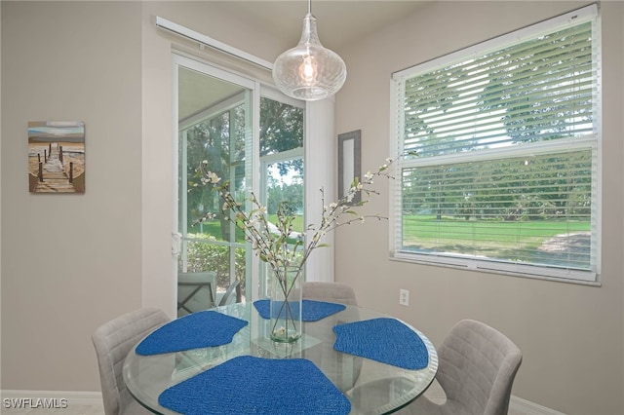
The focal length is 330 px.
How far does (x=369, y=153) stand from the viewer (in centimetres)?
295

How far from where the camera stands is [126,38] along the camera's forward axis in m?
2.18

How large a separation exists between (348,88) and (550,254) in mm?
2125

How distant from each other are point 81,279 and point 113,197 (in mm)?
576

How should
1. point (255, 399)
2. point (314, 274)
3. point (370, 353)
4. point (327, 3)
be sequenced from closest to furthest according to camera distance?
point (255, 399) < point (370, 353) < point (327, 3) < point (314, 274)

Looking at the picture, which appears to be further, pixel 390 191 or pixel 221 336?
pixel 390 191

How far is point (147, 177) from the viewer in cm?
220

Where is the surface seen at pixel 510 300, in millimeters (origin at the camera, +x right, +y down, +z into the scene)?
(1275, 598, 2109)

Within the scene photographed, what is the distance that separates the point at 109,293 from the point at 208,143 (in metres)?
1.27

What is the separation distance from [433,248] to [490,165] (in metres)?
0.76

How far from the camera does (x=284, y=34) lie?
294cm

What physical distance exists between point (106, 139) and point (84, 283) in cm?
96

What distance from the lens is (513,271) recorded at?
83.7 inches

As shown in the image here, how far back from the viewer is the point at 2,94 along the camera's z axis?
2109mm

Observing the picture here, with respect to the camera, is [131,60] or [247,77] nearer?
[131,60]

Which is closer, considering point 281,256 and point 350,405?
point 350,405

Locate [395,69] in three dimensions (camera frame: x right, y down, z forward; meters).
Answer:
(0.70, -1.16, 2.76)

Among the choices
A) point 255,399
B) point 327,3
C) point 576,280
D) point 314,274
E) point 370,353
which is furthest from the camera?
point 314,274

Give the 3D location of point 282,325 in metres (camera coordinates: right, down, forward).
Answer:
(-0.12, 0.48, 1.33)

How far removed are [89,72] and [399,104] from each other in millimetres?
2291

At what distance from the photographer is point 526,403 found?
6.68ft

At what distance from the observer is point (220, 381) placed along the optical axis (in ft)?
3.19

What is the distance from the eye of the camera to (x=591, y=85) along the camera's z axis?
185cm
